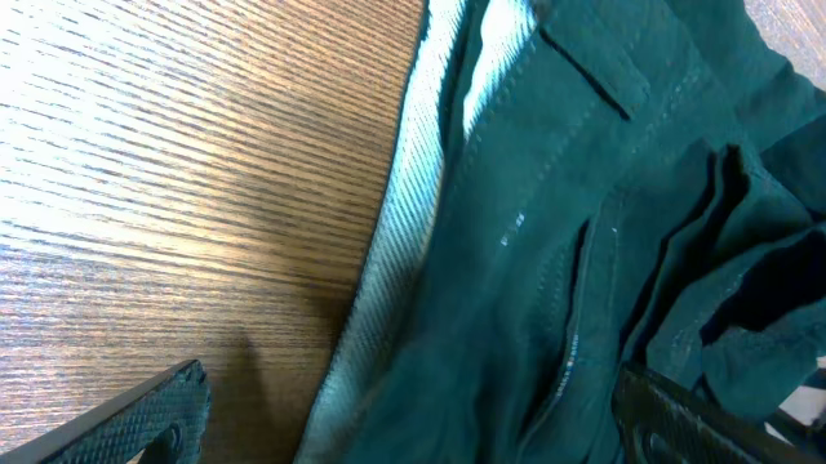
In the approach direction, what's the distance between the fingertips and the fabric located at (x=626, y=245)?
Something like 11.1 centimetres.
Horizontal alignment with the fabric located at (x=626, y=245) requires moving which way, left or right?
I'm going with right.
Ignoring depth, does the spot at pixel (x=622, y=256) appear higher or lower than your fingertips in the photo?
The spot at pixel (x=622, y=256) is higher in the photo.
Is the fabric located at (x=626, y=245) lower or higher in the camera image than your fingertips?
In the camera image, the fabric located at (x=626, y=245) appears higher than the fingertips.
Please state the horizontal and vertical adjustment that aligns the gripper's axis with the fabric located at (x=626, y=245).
The gripper should go 10.5 centimetres to the right and 2.4 centimetres down.
